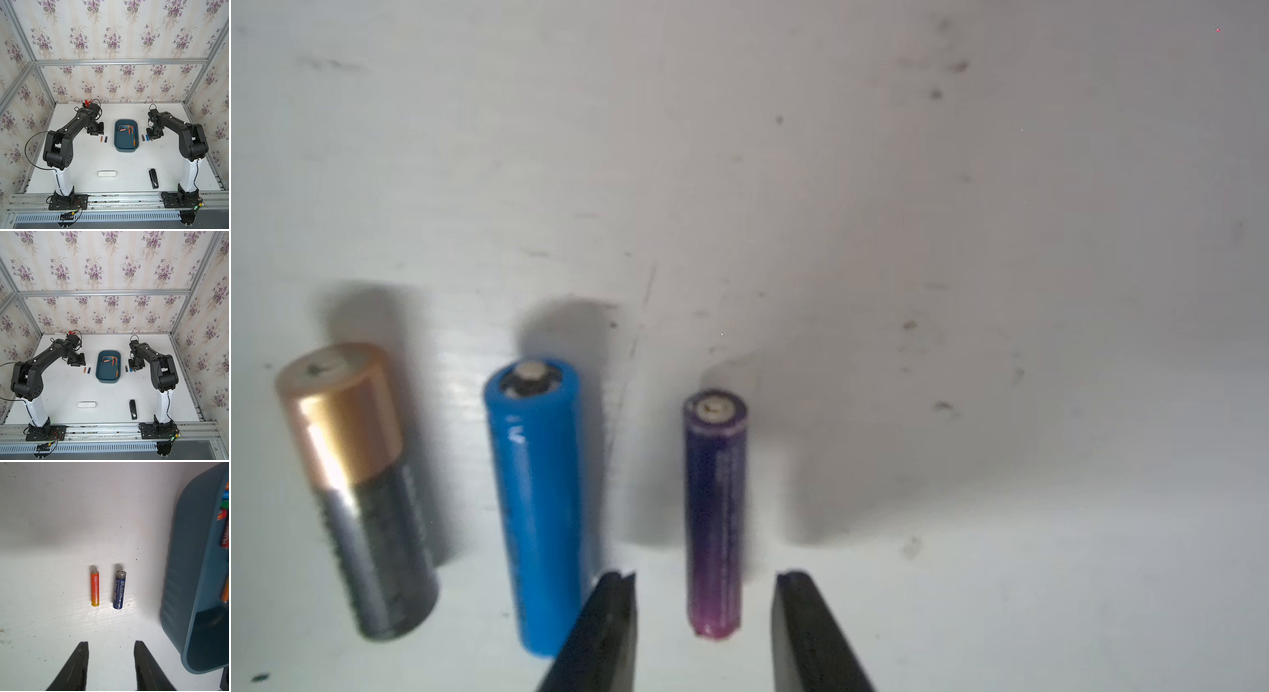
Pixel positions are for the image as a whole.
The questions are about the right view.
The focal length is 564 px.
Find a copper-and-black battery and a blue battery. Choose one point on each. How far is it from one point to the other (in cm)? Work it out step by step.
Copper-and-black battery: pixel (361, 488), depth ≈ 8.4 cm
Blue battery: pixel (543, 508), depth ≈ 8.4 cm
Offset across the image ≈ 2.7 cm
Depth offset = 8.4 − 8.4 = 0.0 cm
Distance = √(offset across the image² + depth offset²) = √(2.7² + 0.0²) = 2.7 cm
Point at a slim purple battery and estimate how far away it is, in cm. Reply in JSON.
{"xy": [714, 510], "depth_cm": 8.9}
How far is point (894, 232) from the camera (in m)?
0.079
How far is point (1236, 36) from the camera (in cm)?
6.9
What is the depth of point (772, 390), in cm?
9.0
